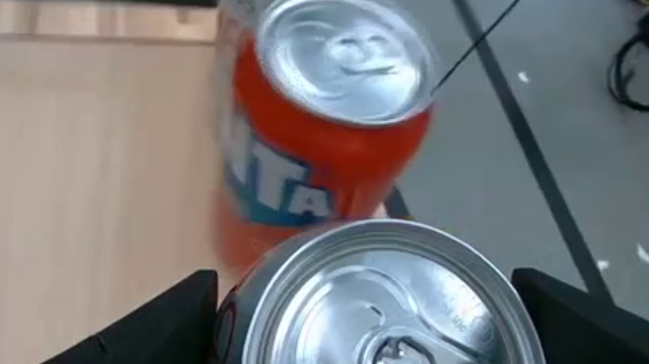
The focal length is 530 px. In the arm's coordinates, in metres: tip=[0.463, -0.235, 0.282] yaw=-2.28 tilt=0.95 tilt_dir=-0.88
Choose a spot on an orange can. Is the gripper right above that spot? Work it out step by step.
Orange can: at (327, 132)
Going straight down, the gripper lands at: (374, 289)
Error right in the picture ≈ -0.007 m
Error up in the picture ≈ 0.054 m
Picture right, in the arm's axes = (cos(yaw), sin(yaw)) = (cos(-2.28), sin(-2.28)) = (-0.651, -0.759)
Picture up, in the arm's axes = (-sin(yaw), cos(yaw)) = (0.759, -0.651)
Move = error right * picture right + error up * picture up = -0.007 * (-0.651, -0.759) + 0.054 * (0.759, -0.651) = (0.046, -0.030) m
Goal = tip + move = (0.463, -0.235) + (0.046, -0.030) = (0.509, -0.265) m
Distance to move = sqrt(0.046^2 + (-0.030)^2) = 0.055 m
Lined up (within 0.02 m)? 0.055 >= 0.02, so no
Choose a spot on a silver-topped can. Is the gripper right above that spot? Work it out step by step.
Silver-topped can: at (374, 358)
Going straight down, the gripper lands at: (374, 289)
Error right in the picture ≈ -0.006 m
Error up in the picture ≈ -0.019 m
Picture right, in the arm's axes = (cos(yaw), sin(yaw)) = (cos(-2.28), sin(-2.28)) = (-0.651, -0.759)
Picture up, in the arm's axes = (-sin(yaw), cos(yaw)) = (0.759, -0.651)
Move = error right * picture right + error up * picture up = -0.006 * (-0.651, -0.759) + (-0.019) * (0.759, -0.651) = (-0.011, 0.017) m
Goal = tip + move = (0.463, -0.235) + (-0.011, 0.017) = (0.452, -0.218) m
Distance to move = sqrt((-0.011)^2 + 0.017^2) = 0.02025 m
Lined up (within 0.02 m)? 0.02025 >= 0.02, so no
